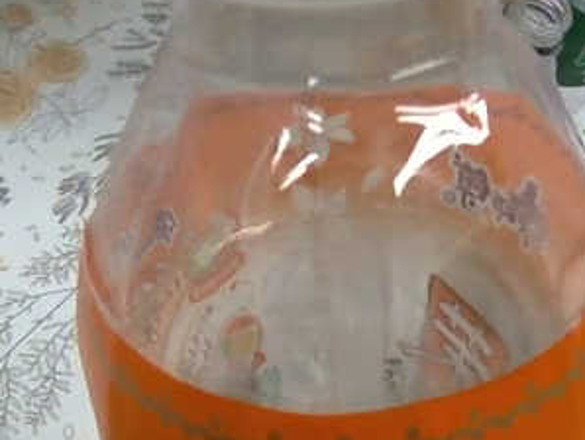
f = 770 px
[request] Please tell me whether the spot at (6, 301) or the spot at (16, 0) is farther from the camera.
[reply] the spot at (16, 0)
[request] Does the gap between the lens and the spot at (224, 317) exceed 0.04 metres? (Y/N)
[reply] Y
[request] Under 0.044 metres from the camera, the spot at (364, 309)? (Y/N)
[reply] N
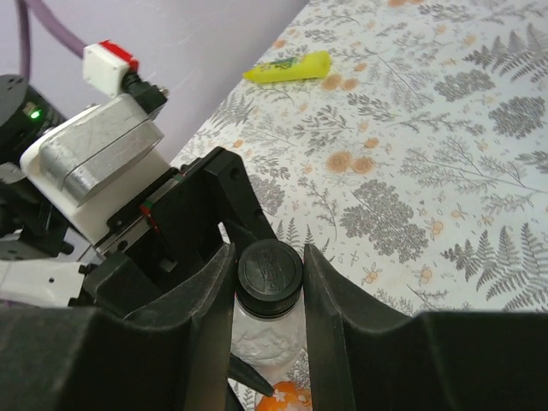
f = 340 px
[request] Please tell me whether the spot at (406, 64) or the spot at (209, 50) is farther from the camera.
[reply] the spot at (209, 50)
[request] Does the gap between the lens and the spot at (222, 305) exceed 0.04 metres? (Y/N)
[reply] Y
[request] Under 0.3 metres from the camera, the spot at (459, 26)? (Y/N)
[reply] N
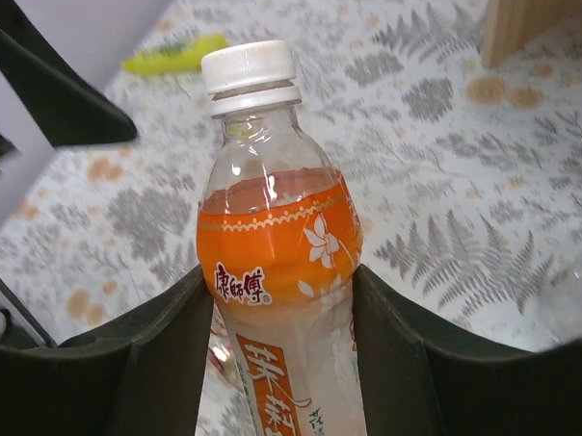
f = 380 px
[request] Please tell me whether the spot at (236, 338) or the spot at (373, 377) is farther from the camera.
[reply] the spot at (236, 338)
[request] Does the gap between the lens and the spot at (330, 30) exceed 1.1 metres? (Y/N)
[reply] N
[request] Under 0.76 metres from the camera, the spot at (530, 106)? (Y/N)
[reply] Y
